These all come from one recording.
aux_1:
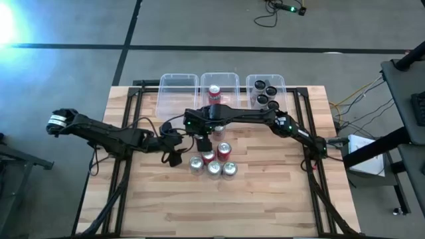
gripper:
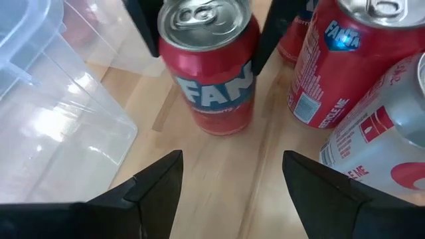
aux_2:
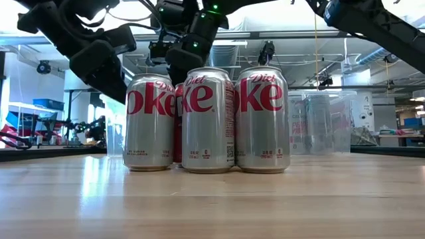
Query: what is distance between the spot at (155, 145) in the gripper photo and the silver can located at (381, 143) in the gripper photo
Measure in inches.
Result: 7.2 in
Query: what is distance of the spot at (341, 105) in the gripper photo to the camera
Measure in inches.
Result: 6.4 in
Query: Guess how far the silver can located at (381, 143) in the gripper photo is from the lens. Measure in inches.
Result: 4.3 in
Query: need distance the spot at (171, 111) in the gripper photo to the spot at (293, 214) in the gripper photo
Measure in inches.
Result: 6.1 in
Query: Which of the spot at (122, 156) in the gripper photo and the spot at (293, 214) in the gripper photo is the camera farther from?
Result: the spot at (122, 156) in the gripper photo
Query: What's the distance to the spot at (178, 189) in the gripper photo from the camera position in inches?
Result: 3.8 in
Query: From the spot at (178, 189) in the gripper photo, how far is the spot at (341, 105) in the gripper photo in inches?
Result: 5.3 in
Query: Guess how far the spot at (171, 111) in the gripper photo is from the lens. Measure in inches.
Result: 9.2 in
